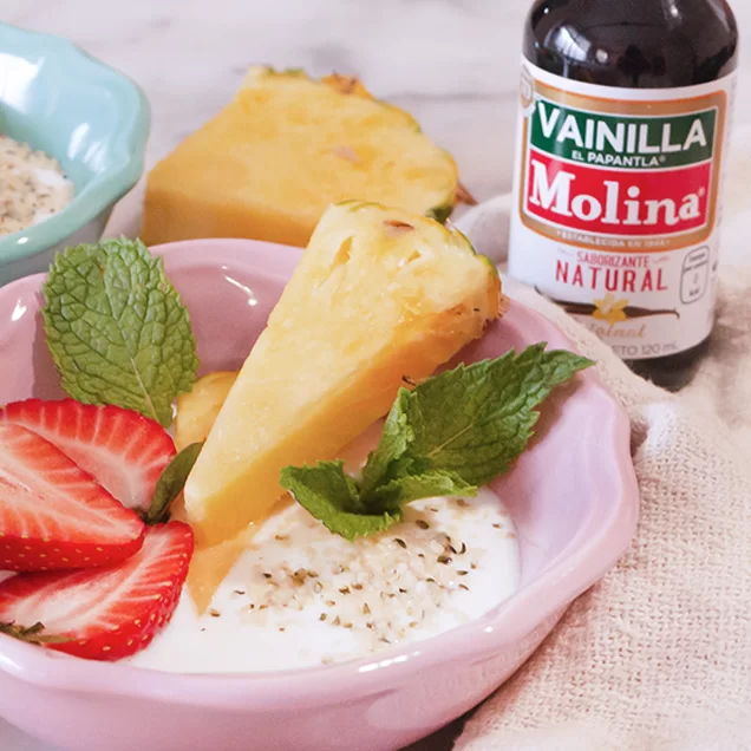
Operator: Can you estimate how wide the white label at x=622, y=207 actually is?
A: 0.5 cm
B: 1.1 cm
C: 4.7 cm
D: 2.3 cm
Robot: C
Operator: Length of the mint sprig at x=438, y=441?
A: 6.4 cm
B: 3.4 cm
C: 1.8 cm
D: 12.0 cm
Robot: A
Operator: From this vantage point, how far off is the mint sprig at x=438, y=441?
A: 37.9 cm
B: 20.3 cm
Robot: A
